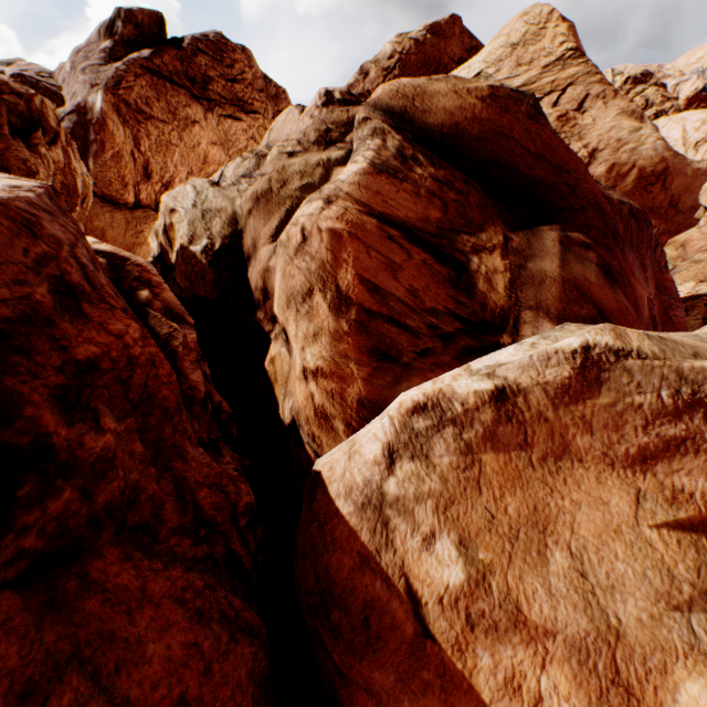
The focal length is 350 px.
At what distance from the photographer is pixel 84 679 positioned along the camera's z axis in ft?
7.26

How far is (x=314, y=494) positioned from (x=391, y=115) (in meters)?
8.57

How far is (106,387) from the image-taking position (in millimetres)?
3502

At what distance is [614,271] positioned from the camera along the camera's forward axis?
7906 mm

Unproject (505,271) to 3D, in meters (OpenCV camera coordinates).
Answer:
(3.17, -1.72, 7.39)

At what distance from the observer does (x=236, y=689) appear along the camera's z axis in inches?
113

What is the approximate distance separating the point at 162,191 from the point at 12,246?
91.0ft

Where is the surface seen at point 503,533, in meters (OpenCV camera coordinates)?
(1.41, 1.69, 3.32)

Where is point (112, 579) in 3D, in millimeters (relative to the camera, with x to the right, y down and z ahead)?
(-1983, 1856, 2904)

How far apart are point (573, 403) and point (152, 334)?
5801 millimetres

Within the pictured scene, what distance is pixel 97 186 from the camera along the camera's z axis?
23812 millimetres

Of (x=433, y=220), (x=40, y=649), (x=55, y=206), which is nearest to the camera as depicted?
(x=40, y=649)

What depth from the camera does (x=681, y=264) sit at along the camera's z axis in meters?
21.9

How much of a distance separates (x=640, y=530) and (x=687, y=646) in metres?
0.83

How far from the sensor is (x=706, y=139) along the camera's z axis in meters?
44.8

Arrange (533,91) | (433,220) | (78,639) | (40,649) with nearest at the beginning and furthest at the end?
(40,649)
(78,639)
(433,220)
(533,91)

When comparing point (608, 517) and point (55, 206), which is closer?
point (608, 517)

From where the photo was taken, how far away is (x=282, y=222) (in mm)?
9148

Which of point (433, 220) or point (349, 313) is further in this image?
point (433, 220)

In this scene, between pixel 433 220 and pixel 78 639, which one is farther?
pixel 433 220

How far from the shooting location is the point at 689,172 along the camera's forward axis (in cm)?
2672

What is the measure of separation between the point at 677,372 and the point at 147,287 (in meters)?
7.37

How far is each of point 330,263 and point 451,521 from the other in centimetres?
437
